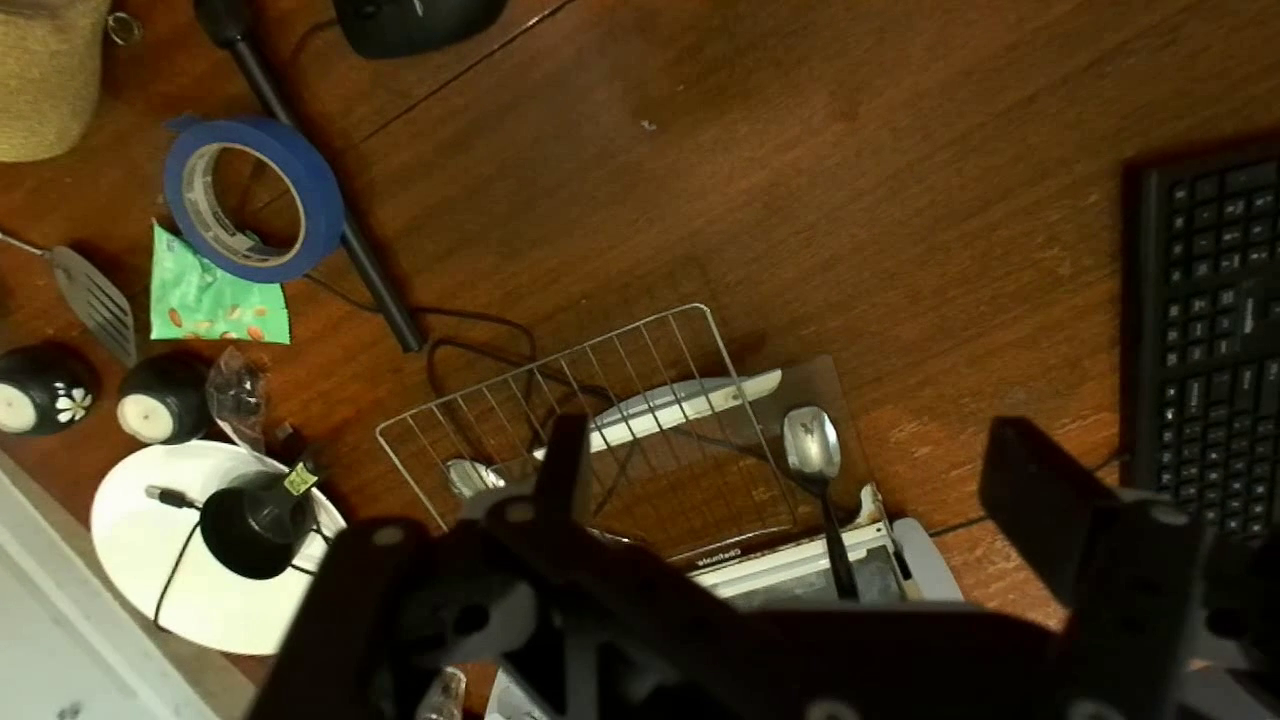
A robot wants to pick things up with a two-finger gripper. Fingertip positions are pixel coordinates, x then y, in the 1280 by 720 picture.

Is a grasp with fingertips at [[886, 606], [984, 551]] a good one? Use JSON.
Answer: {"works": false, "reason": "slips"}

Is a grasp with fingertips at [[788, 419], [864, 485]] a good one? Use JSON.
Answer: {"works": false, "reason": "too_narrow"}

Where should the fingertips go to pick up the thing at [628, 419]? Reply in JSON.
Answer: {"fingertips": [[787, 478], [873, 438]]}

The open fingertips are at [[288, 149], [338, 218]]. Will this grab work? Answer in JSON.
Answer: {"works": false, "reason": "finger_hits_object"}

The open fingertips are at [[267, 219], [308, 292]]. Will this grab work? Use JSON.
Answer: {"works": true}

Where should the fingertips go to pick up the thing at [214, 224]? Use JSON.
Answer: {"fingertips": [[287, 217], [334, 285]]}

